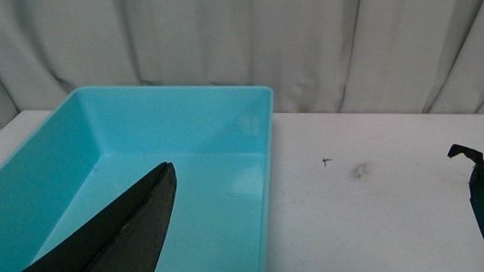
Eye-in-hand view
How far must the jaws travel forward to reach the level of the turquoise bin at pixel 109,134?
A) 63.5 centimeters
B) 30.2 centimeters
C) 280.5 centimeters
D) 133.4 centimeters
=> B) 30.2 centimeters
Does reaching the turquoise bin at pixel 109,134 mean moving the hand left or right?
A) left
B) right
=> A) left
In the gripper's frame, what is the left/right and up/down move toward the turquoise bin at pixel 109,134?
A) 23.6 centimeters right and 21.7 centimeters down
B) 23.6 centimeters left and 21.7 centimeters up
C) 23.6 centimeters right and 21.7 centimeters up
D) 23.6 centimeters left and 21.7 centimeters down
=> D) 23.6 centimeters left and 21.7 centimeters down
